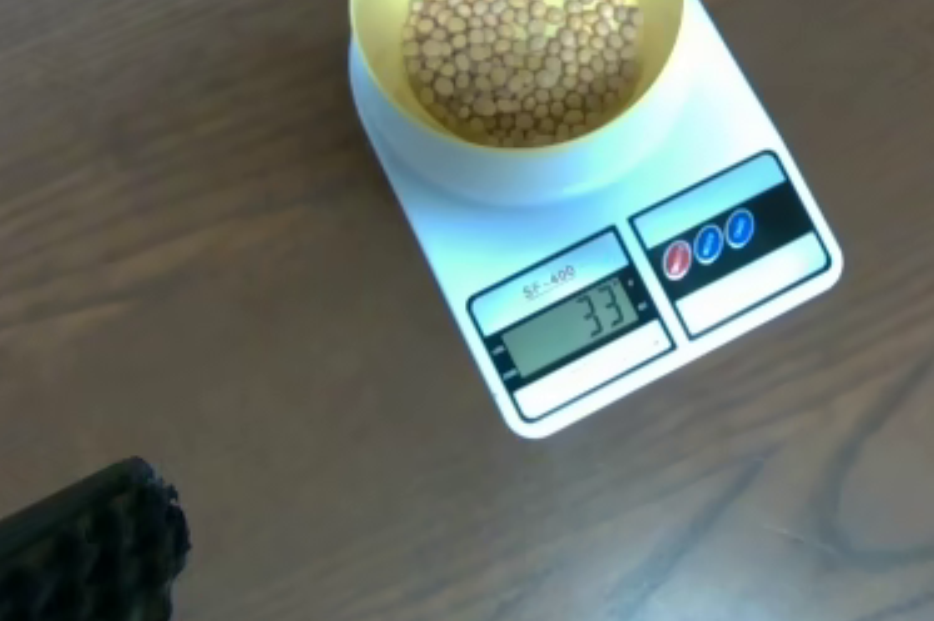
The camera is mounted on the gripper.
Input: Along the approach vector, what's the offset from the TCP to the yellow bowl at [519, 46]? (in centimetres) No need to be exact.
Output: ~25 centimetres.
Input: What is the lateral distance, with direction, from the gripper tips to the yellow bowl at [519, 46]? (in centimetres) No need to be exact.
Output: Left: 2 centimetres.
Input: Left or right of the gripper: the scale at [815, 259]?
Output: Right.
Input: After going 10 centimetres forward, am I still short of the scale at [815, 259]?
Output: Yes.
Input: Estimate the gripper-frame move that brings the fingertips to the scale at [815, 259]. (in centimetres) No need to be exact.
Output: Right: 10 centimetres / down: 8 centimetres / forward: 22 centimetres.
